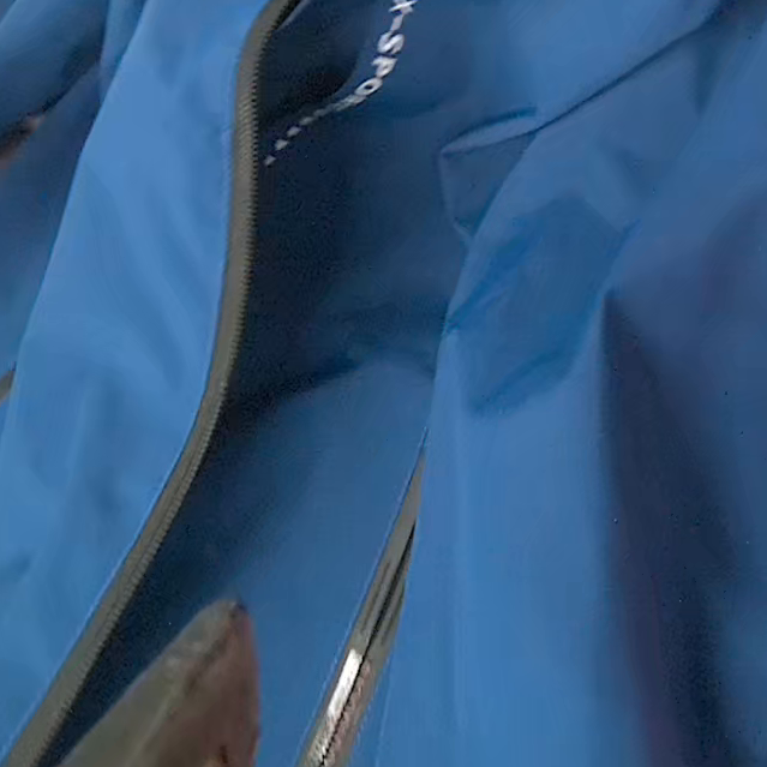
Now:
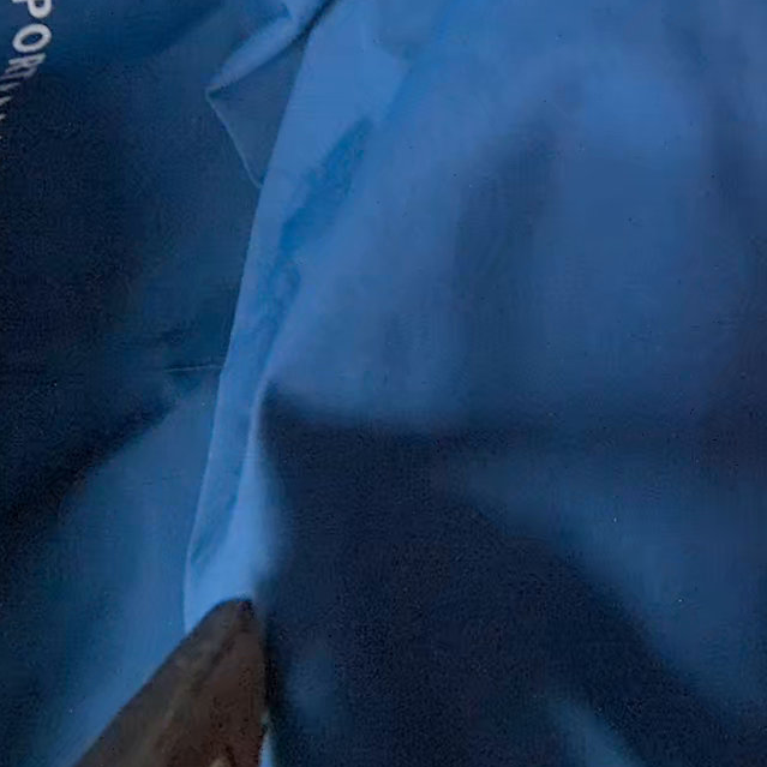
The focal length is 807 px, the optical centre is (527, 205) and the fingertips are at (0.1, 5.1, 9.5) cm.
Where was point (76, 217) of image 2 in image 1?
[309, 213]
